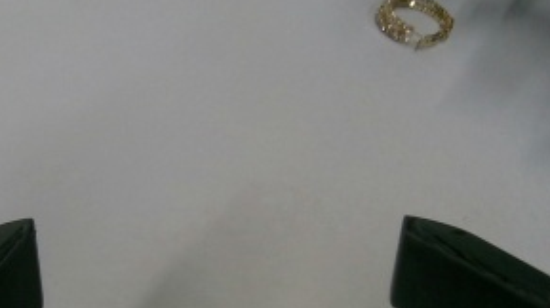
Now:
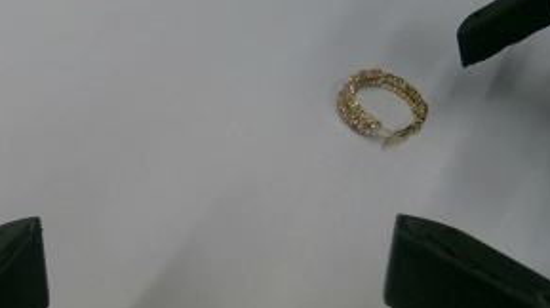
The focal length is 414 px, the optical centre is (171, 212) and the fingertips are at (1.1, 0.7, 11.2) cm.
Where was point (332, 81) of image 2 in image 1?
[371, 2]
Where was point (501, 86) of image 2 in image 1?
[517, 9]
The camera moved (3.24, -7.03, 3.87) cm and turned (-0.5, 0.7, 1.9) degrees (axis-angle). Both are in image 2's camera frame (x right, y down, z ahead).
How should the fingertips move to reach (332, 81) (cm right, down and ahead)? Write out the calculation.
Match in image 1: (371, 2)
Lens distortion: small
With the camera's turn undone = (371, 2) rotated by (0.5, -0.7, -1.9) degrees = (359, -8)
Disparity in y = -8 - 81 = -89 px
Pixels from centre = -8 - 212 = -220 px
Depth = (focal length × move down - pixels from centre × move ahead) / disparity = (414 × (-7.03) - (-220) × 3.87) / (-89) = (-2910.42 - (-851.4)) / (-89) = -2059.02 / (-89) = 23.1 cm
Right of the camera = (x - centre x) × depth / focal length = (332 - 171) × 23.1 / 414 = 9.0 cm
Down from the camera = (y - centre y) × depth / focal length = (81 - 212) × 23.1 / 414 = -7.3 cm
From the fingertips = (right, down, depth) - fingertips = (9.0, -7.3, 23.1) - (1.1, 0.7, 11.2) = (7.9, -8.0, 11.9) cm
Would the fingertips close on that exact spot? no
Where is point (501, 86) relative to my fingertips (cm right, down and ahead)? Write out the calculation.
Match in image 1: (517, 9)
Lens distortion: small
With the camera's turn undone = (517, 9) rotated by (0.5, -0.7, -1.9) degrees = (503, -5)
Disparity in y = -5 - 86 = -91 px
Pixels from centre = -5 - 212 = -217 px
Depth = (focal length × move down - pixels from centre × move ahead) / disparity = (414 × (-7.03) - (-217) × 3.87) / (-91) = (-2910.42 - (-839.79)) / (-91) = -2070.63 / (-91) = 22.8 cm
Right of the camera ≈ 18.5 cm
Down from the camera ≈ -7.0 cm
From the fingertips = (right, down, depth) - fingertips = (18.5, -7.0, 22.8) - (1.1, 0.7, 11.2) = (17.4, -7.7, 11.6) cm
Would the fingertips close on that exact spot? no
